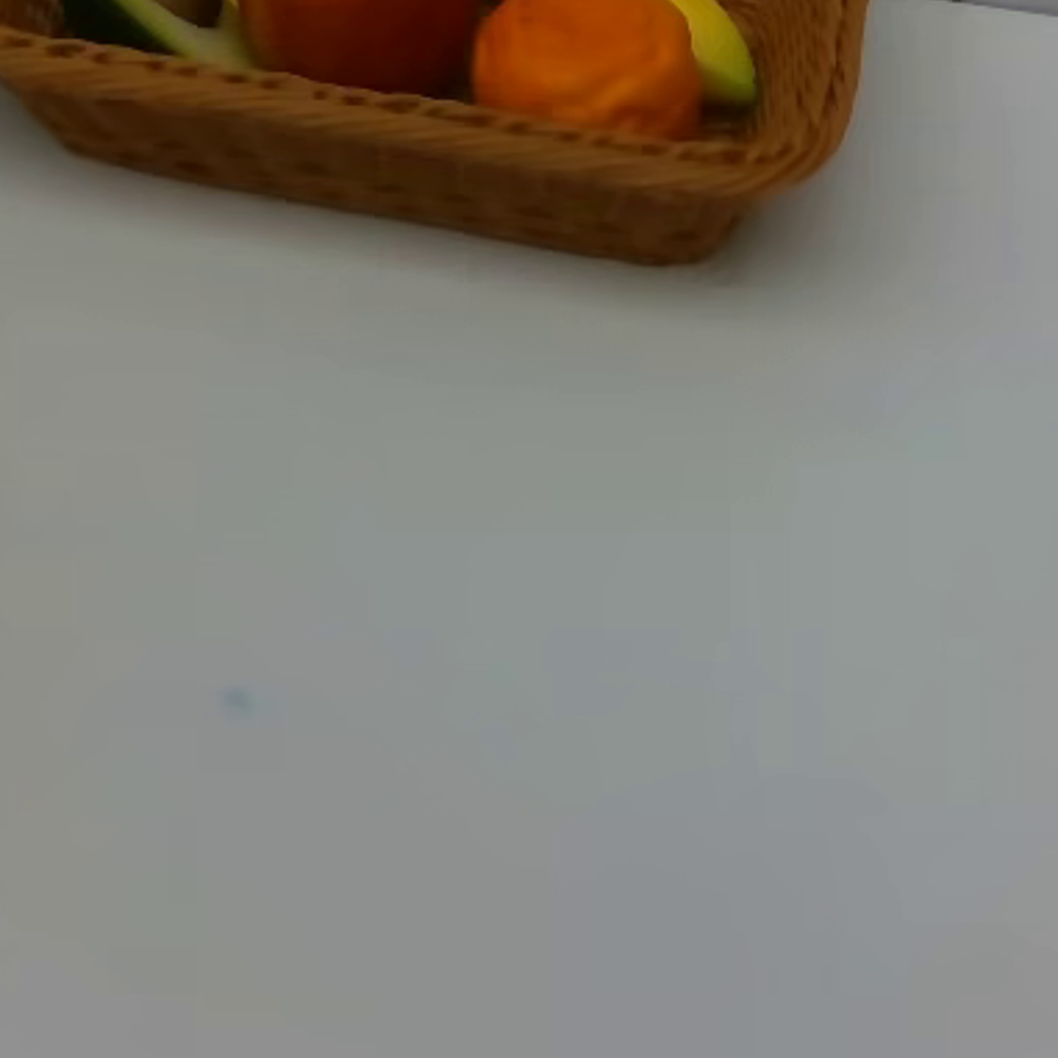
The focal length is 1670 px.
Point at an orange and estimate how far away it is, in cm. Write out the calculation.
Location: (581, 48)
Edge pixels: (481, 30), (697, 67)
Apparent span = sqrt((697 - 481)^2 + (67 - 30)^2) = 219 px
True span: about 7.0 cm
Distance = focal length * true span / apparent span = 1670 * 7.0 / 219 = 53.4 cm
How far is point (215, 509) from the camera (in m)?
0.481
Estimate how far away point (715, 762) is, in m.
0.433
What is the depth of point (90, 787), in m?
0.419
